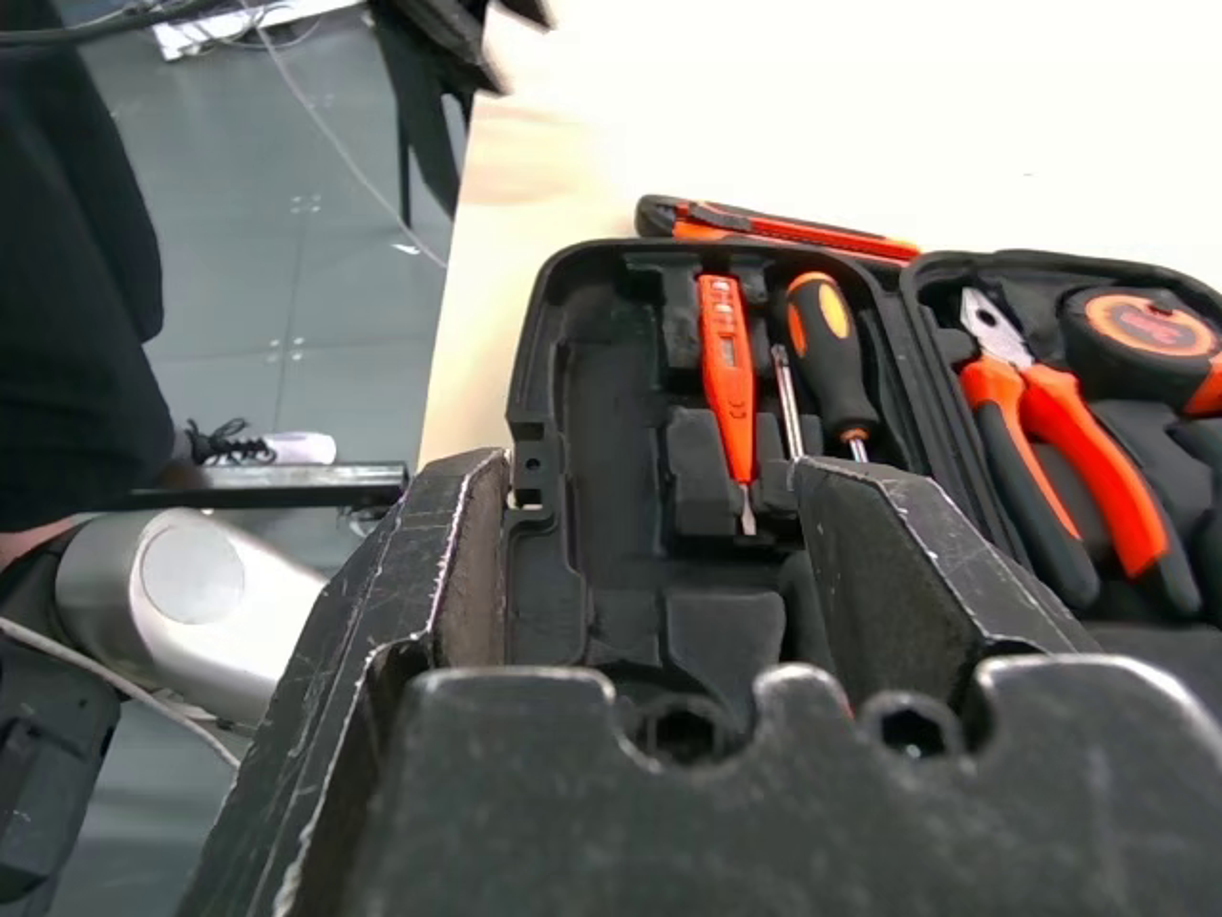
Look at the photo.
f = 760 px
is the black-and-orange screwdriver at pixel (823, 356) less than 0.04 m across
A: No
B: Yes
B: Yes
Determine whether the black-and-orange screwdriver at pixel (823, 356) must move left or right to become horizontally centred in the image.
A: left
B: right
A: left
